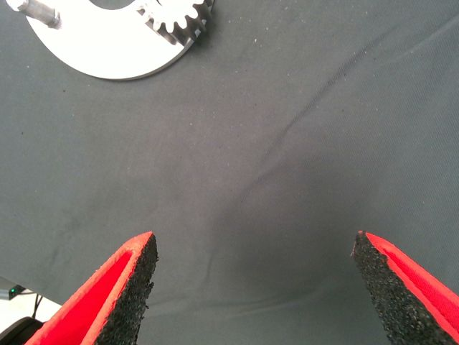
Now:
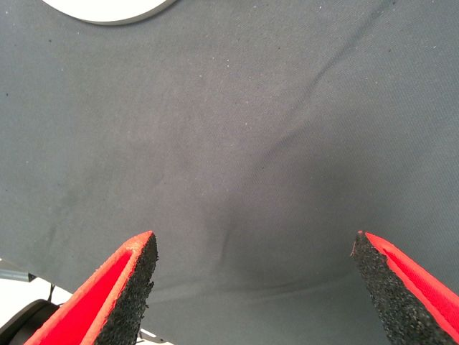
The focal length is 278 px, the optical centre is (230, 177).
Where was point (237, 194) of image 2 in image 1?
[220, 222]
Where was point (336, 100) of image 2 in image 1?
[302, 147]
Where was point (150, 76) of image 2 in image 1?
[149, 123]
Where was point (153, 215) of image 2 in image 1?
hidden
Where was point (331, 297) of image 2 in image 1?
[300, 312]
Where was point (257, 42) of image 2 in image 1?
[238, 99]
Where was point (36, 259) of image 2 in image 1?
[38, 277]
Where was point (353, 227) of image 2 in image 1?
[317, 251]
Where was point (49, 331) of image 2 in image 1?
on the gripper
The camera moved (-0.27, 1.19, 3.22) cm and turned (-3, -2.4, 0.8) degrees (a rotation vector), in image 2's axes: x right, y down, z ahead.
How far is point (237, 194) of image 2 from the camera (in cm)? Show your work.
Match in image 1: (220, 222)
Lens distortion: small
With the camera's turn undone = (220, 222) rotated by (3, 2.4, -0.8) degrees = (232, 207)
Disparity in y = 207 - 194 = 13 px
Pixels from centre = 207 - 177 = 30 px
Depth = (focal length * move down - pixels from centre * move ahead) / disparity = (278 * 1.19 - 30 * 3.22) / 13 = (330.82 - 96.6) / 13 = 234.22 / 13 = 18.0 cm
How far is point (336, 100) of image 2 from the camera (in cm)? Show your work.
Match in image 1: (302, 147)
Lens distortion: small
With the camera's turn undone = (302, 147) rotated by (3, 2.4, -0.8) degrees = (315, 131)
Disparity in y = 131 - 100 = 31 px
Pixels from centre = 131 - 177 = -46 px
Depth = (focal length * move down - pixels from centre * move ahead) / disparity = (278 * 1.19 - (-46) * 3.22) / 31 = (330.82 - (-148.12)) / 31 = 478.94 / 31 = 15.4 cm
